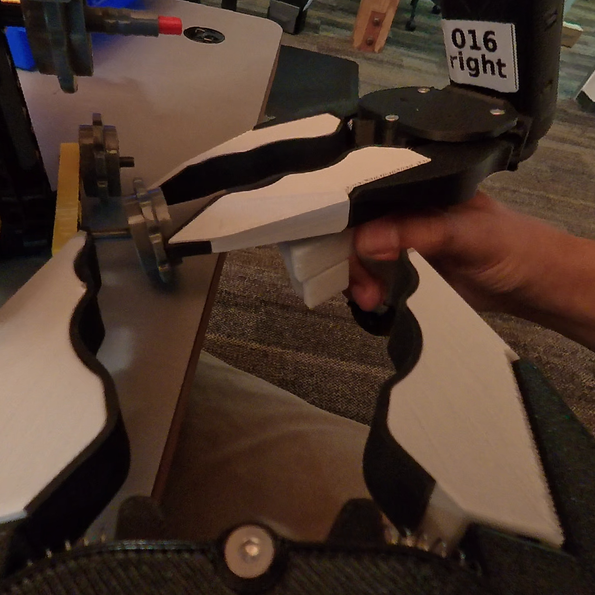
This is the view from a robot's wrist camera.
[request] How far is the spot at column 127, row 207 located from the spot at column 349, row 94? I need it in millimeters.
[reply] 2123 millimeters
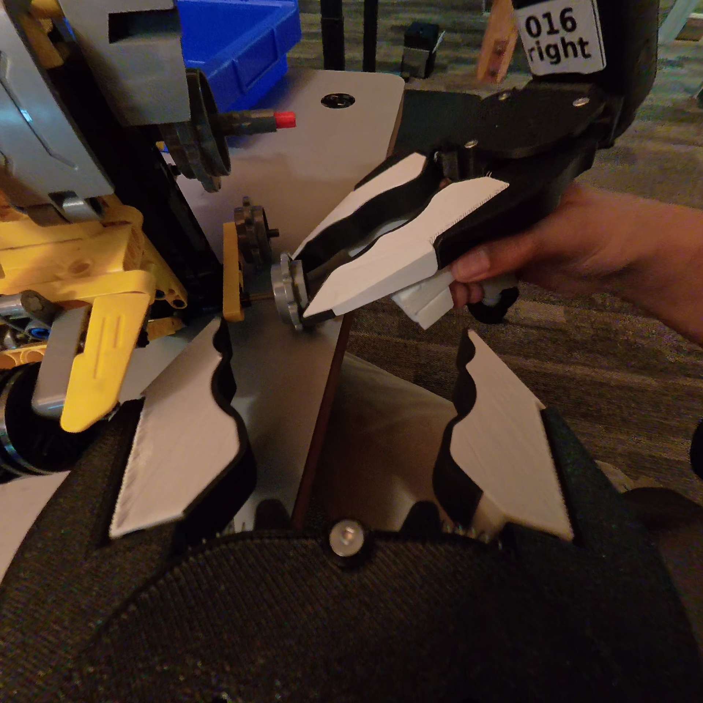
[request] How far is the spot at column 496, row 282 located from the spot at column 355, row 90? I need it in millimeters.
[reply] 281 millimeters
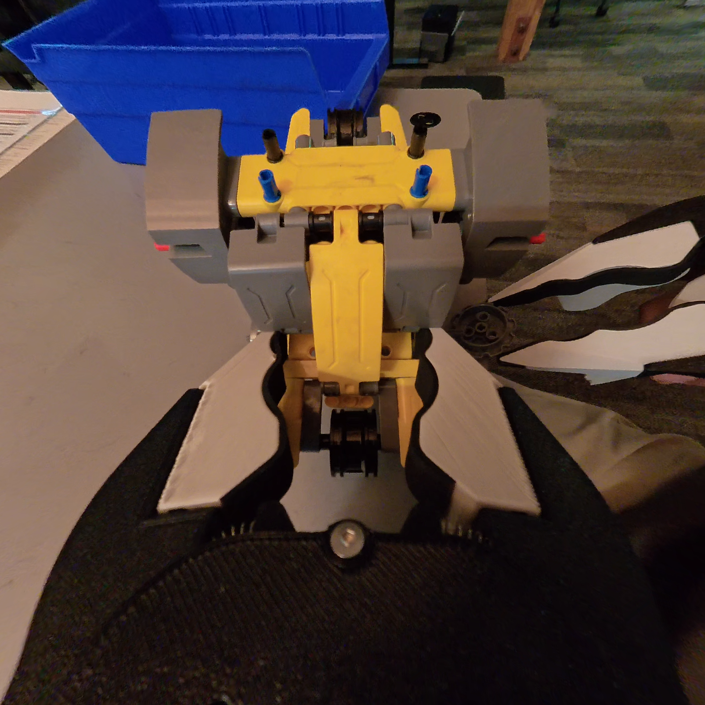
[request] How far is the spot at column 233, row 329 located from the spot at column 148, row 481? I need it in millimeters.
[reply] 170 millimeters
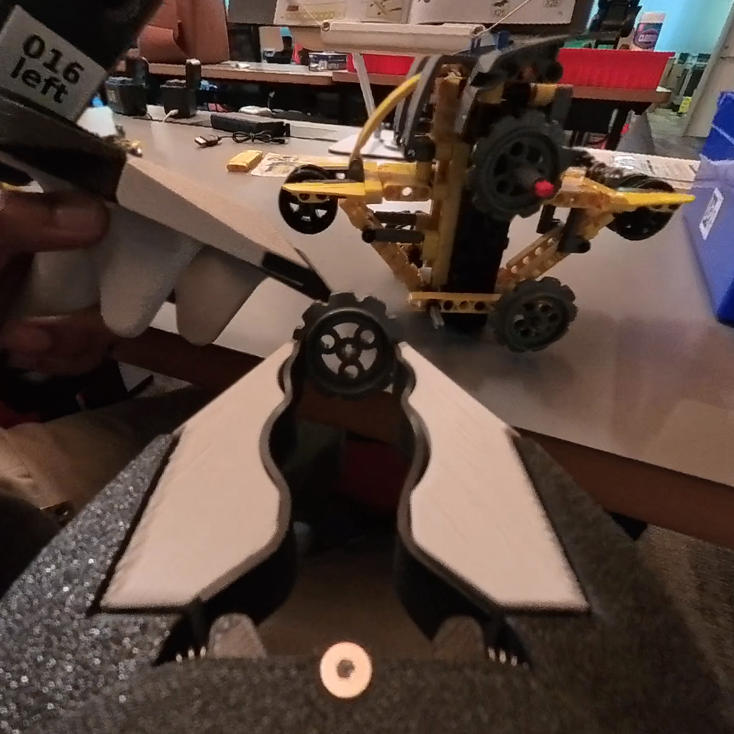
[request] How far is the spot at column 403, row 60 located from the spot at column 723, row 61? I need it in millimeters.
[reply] 5657 millimeters
